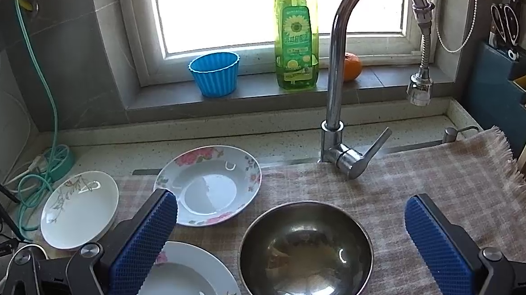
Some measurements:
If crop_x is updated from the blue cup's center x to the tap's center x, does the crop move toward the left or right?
right

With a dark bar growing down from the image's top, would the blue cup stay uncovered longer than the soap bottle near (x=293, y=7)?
yes

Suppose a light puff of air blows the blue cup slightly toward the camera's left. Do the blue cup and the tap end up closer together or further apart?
further apart

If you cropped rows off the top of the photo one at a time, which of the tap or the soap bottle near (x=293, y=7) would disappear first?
the soap bottle

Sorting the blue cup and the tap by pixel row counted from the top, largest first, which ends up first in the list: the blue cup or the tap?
the tap

